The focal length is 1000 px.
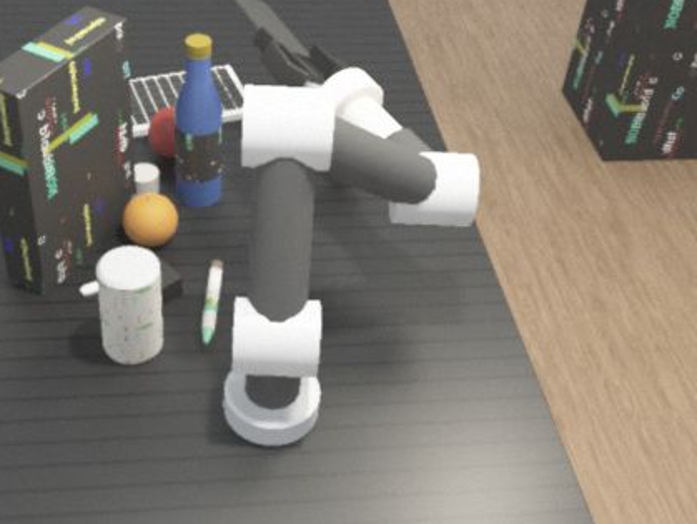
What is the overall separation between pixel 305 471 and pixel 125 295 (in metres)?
0.255

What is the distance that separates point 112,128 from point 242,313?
1.091ft

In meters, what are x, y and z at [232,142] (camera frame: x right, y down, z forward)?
(-0.167, -0.171, 1.412)

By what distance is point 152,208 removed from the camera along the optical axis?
1195mm

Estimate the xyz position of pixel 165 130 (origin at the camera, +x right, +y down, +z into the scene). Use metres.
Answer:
(-0.247, -0.177, 1.325)

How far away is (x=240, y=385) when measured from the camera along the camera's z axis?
1.040m

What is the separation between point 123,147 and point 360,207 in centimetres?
32.6

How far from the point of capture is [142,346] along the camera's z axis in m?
1.072

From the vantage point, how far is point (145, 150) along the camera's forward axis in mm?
1379

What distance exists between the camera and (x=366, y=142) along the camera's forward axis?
3.196 feet

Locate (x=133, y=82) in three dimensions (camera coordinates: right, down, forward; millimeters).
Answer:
(-323, -270, 1473)

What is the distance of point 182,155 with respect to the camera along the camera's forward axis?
49.23 inches

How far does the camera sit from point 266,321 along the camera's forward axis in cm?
95.7

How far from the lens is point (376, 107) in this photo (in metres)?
1.121

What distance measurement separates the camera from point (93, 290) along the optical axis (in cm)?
115.9
